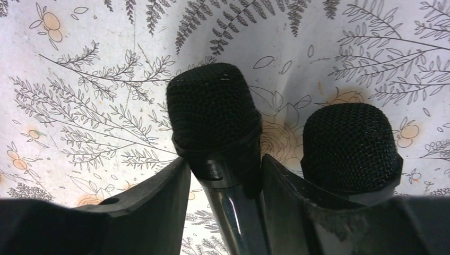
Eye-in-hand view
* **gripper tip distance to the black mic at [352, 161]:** 3 inches
